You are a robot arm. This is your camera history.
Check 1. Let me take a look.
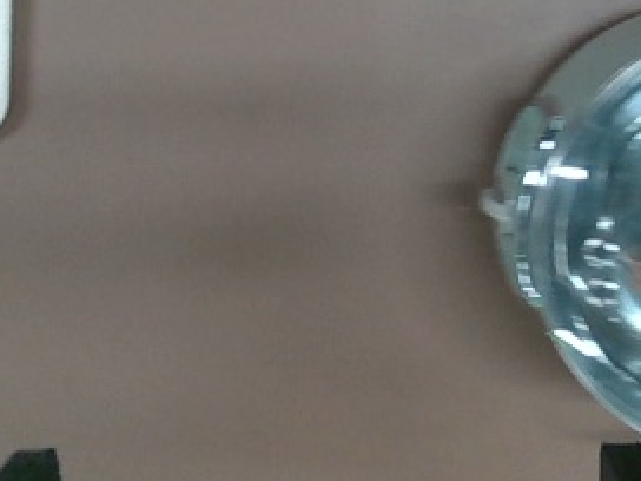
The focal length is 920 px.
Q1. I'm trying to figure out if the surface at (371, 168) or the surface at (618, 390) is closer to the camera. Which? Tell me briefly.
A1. the surface at (618, 390)

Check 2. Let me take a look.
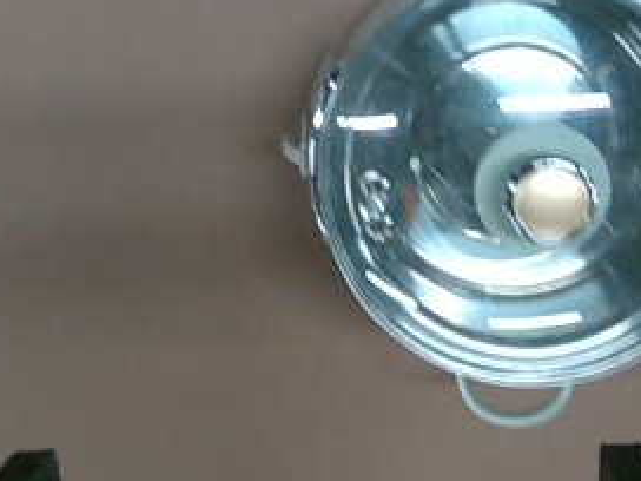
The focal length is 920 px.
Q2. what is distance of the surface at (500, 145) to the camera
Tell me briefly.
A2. The camera is 457 mm from the surface at (500, 145).

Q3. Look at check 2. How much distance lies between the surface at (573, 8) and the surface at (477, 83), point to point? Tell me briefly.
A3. Around 81 mm, point to point.

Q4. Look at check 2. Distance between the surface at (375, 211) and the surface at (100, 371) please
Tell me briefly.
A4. Around 272 mm, point to point.

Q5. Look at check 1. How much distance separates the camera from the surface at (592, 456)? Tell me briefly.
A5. It's about 643 mm away.

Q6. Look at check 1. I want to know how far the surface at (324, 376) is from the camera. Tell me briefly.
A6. It's roughly 649 mm from the lens.

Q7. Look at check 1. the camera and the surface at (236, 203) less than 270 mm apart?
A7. no

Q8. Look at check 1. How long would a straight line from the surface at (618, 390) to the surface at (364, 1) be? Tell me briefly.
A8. It comes to 283 mm.

